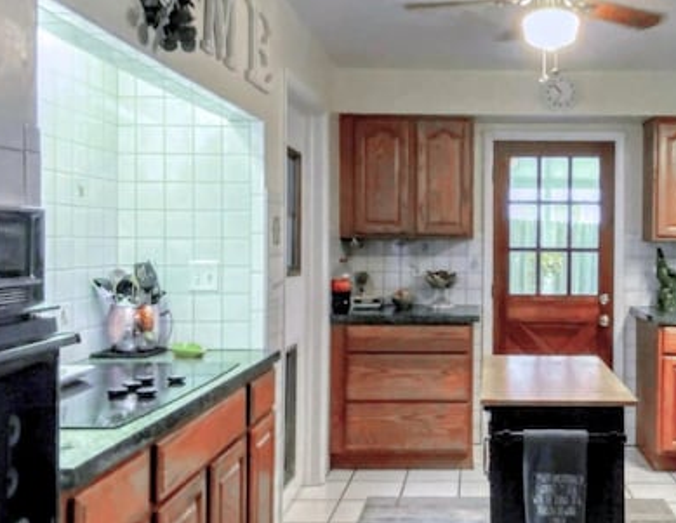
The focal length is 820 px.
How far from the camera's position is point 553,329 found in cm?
541

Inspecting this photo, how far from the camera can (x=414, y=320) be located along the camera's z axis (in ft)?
15.9

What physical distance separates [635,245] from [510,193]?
3.00ft

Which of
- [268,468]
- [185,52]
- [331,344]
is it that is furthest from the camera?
[331,344]

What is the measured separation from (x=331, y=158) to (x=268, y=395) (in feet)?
7.31

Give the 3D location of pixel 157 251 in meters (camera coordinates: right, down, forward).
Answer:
(-0.70, -0.04, 3.29)

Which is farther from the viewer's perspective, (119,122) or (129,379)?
(119,122)

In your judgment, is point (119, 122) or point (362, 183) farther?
point (362, 183)

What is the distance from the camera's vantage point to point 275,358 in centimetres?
322

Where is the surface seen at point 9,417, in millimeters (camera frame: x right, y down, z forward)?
(-450, 217, 1165)

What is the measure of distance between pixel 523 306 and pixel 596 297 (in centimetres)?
50

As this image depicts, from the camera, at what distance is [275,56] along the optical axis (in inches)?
143

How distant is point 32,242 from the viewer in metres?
1.26

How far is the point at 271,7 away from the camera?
3.57m

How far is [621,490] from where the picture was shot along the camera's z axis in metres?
2.34

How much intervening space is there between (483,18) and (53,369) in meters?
3.12

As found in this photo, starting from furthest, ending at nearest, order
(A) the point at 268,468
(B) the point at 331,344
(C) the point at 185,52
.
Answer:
(B) the point at 331,344 → (A) the point at 268,468 → (C) the point at 185,52

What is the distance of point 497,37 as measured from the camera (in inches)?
167

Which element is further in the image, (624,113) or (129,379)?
(624,113)

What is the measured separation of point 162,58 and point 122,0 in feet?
0.83

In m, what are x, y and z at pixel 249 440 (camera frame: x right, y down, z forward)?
(-0.31, 0.63, 2.88)

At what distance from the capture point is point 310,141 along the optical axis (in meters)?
4.74

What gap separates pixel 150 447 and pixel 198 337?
129cm
